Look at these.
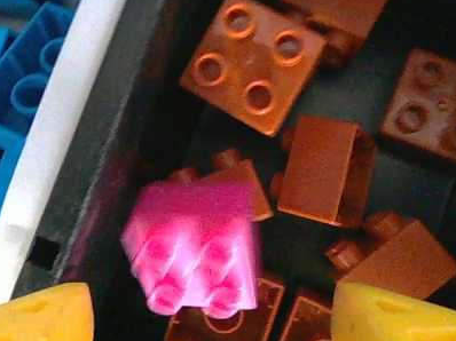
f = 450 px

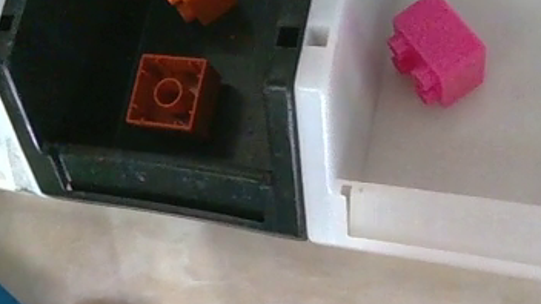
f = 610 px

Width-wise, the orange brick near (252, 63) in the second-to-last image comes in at 3 cm.
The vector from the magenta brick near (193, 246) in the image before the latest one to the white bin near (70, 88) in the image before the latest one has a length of 5 cm.
